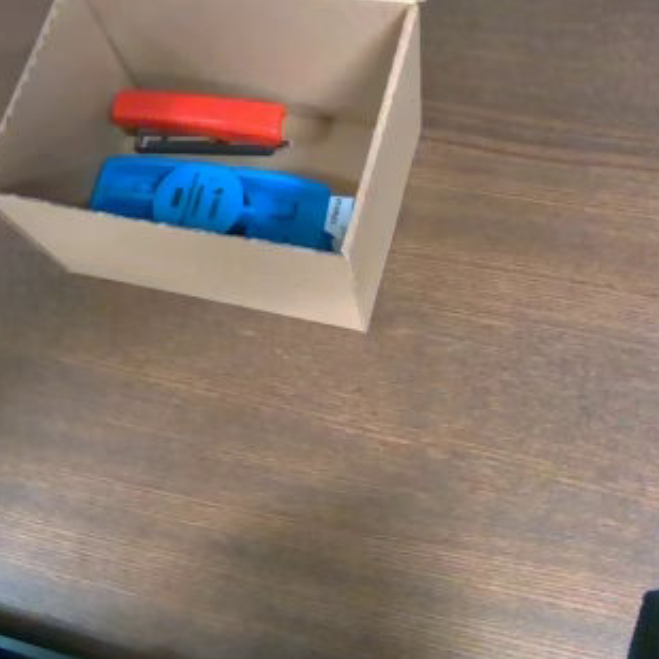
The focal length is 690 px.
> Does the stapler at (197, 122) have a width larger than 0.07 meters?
no
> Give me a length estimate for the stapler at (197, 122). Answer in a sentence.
From one end to the other, the stapler at (197, 122) is roughly 0.101 meters.
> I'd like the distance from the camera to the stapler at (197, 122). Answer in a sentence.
The stapler at (197, 122) sits 0.402 meters from the camera.
